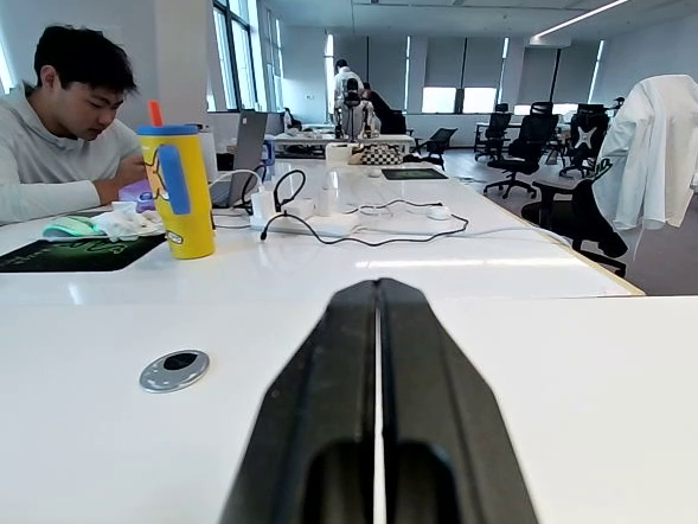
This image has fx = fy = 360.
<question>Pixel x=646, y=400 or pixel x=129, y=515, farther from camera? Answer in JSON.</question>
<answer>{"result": "pixel x=646, y=400"}</answer>
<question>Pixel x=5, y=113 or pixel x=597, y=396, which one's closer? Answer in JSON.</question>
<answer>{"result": "pixel x=597, y=396"}</answer>
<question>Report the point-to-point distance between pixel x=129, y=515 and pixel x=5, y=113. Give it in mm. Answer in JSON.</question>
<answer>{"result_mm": 1194}</answer>
